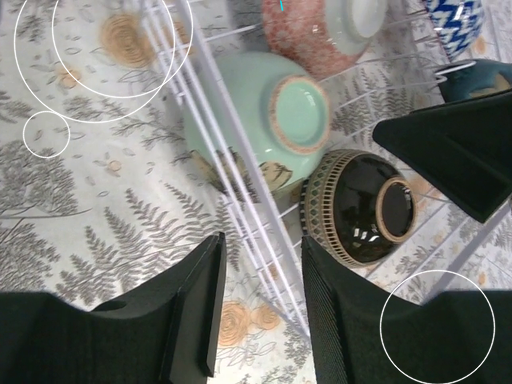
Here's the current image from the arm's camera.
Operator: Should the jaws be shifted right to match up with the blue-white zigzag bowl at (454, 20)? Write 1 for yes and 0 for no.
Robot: 1
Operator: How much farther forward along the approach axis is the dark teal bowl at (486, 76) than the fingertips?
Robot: 0.235 m
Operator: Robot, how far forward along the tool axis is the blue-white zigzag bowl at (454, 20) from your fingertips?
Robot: 0.245 m
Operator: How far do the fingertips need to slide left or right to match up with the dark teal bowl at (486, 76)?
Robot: right: 0.225 m
